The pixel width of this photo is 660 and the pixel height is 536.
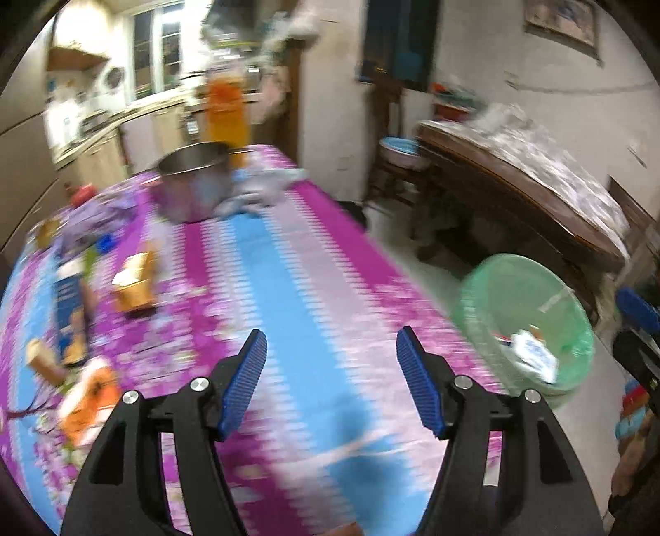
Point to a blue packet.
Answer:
[70,313]

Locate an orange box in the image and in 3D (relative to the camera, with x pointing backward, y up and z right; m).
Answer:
(134, 285), at (-0.199, -0.013, -0.201)

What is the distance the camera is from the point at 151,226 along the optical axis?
326mm

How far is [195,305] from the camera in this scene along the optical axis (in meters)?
0.237

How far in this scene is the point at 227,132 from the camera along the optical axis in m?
0.410

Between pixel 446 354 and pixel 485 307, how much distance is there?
0.093 metres

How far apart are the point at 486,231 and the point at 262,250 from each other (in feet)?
4.106

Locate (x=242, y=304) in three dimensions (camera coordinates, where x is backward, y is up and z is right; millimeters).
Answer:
(-246, -32, -92)

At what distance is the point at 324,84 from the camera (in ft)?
3.696

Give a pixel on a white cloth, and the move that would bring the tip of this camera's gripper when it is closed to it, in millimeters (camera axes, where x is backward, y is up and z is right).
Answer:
(264, 190), offset (-220, 156, -100)

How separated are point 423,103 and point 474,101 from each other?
0.409 meters

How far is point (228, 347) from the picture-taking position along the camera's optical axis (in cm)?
21.0

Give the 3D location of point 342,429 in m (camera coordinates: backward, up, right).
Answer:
(-0.169, -0.122, 0.007)

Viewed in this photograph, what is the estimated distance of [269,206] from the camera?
376 millimetres

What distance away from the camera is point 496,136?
0.845 meters

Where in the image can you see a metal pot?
(194, 182)

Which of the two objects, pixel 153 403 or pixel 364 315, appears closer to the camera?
pixel 153 403

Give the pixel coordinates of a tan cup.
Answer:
(43, 363)

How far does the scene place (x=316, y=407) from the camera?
181mm

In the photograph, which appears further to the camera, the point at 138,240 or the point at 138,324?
the point at 138,240

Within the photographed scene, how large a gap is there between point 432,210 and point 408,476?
1.925m

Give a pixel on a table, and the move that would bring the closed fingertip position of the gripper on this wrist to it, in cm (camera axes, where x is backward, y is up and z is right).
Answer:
(314, 264), offset (-16.5, 4.4, -2.1)

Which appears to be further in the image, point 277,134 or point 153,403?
point 277,134
